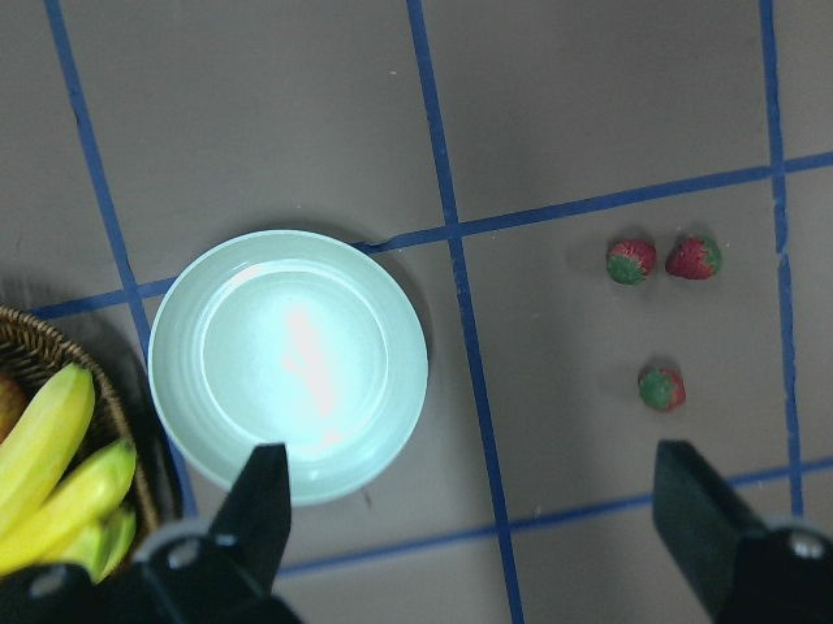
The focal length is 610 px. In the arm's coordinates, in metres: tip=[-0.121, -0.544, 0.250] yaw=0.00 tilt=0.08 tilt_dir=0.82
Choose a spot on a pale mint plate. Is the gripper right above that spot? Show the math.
Pale mint plate: at (288, 341)
Where the gripper would land: (430, 303)
Gap right in the image ≈ -0.104 m
Gap up in the image ≈ -0.025 m
Image right, in the arm's axes = (cos(yaw), sin(yaw)) = (cos(0.00), sin(0.00)) = (1.000, 0.000)
Image up, in the arm's axes = (-sin(yaw), cos(yaw)) = (0.000, 1.000)
Move = gap right * image right + gap up * image up = -0.104 * (1.000, 0.000) + (-0.025) * (0.000, 1.000) = (-0.104, -0.025) m
Goal = tip + move = (-0.121, -0.544) + (-0.104, -0.025) = (-0.225, -0.569) m
Length of the move = sqrt((-0.104)^2 + (-0.025)^2) = 0.107 m
Lined up (within 0.02 m)? 0.107 >= 0.02, so no
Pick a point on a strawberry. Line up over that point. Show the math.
Strawberry: at (695, 259)
Where the gripper would land: (430, 303)
Gap right in the image ≈ 0.184 m
Gap up in the image ≈ 0.030 m
Image right, in the arm's axes = (cos(yaw), sin(yaw)) = (cos(0.00), sin(0.00)) = (1.000, 0.000)
Image up, in the arm's axes = (-sin(yaw), cos(yaw)) = (0.000, 1.000)
Move = gap right * image right + gap up * image up = 0.184 * (1.000, 0.000) + 0.030 * (0.000, 1.000) = (0.184, 0.030) m
Goal = tip + move = (-0.121, -0.544) + (0.184, 0.030) = (0.063, -0.514) m
Length of the move = sqrt(0.184^2 + 0.030^2) = 0.186 m
Already lined up (within 0.02 m)? 0.186 >= 0.02, so no
